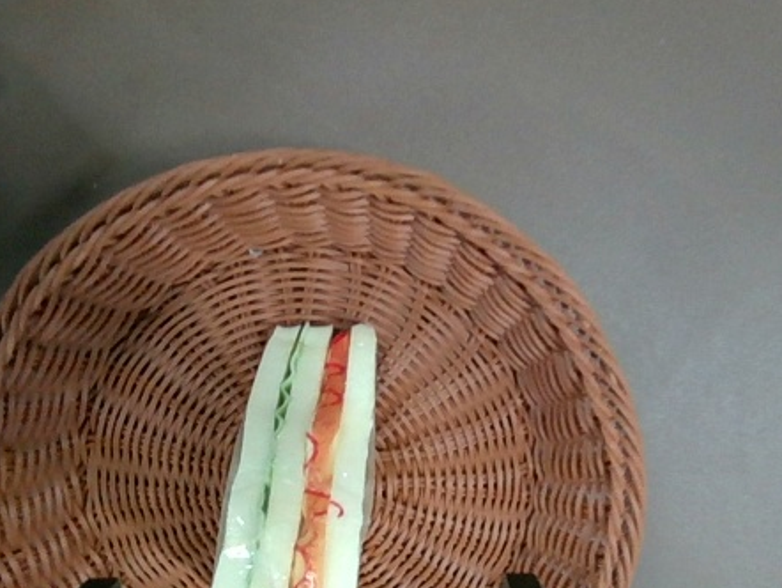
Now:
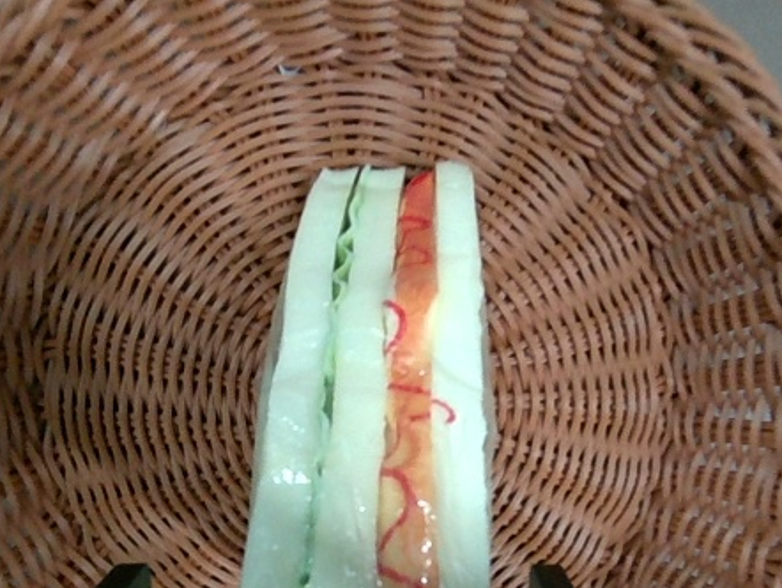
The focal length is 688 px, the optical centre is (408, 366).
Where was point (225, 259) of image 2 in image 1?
[212, 383]
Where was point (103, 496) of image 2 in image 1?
[127, 544]
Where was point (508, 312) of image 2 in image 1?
[407, 421]
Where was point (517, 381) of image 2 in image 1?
[415, 468]
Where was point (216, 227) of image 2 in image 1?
[206, 361]
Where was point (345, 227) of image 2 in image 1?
[287, 375]
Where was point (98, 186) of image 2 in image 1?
[125, 331]
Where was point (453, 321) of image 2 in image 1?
[349, 447]
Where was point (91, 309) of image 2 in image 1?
[119, 414]
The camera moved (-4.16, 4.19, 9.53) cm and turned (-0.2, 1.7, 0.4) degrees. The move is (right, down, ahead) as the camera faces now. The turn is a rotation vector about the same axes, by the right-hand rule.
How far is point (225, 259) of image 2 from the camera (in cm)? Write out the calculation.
Same point in image 1: (212, 383)
Lens distortion: small
Corrected for the turn = (212, 383) rotated by (0.2, -1.7, -0.4) degrees = (190, 382)
Parallax in y = 382 - 259 = 123 px
Pixels from centre = 382 - 366 = 16 px
Depth = (focal length × move down - pixels from centre × move ahead) / parallax = (688 × 4.19 - 16 × 9.53) / 123 = (2882.72 - 152.48) / 123 = 2730.24 / 123 = 22.2 cm
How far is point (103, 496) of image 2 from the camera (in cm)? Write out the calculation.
Same point in image 1: (127, 544)
Lens distortion: small
Corrected for the turn = (127, 544) rotated by (0.2, -1.7, -0.4) degrees = (104, 546)
Parallax in y = 546 - 496 = 50 px
Pixels from centre = 546 - 366 = 180 px
Depth = (focal length × move down - pixels from centre × move ahead) / parallax = (688 × 4.19 - 180 × 9.53) / 50 = (2882.72 - 1715.4) / 50 = 1167.32 / 50 = 23.3 cm
